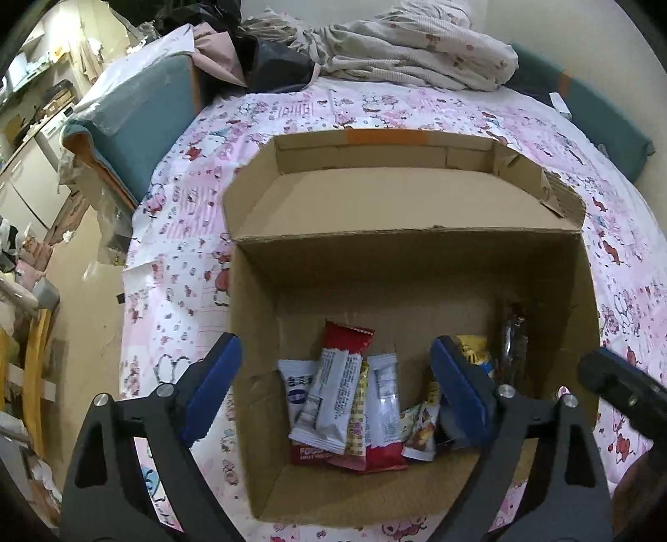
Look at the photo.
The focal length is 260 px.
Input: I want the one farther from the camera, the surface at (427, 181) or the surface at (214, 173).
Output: the surface at (214, 173)
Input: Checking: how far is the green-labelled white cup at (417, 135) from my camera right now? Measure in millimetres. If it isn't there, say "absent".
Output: absent
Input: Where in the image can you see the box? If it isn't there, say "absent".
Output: (400, 267)
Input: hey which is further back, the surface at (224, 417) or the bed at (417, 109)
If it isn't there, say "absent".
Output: the bed at (417, 109)
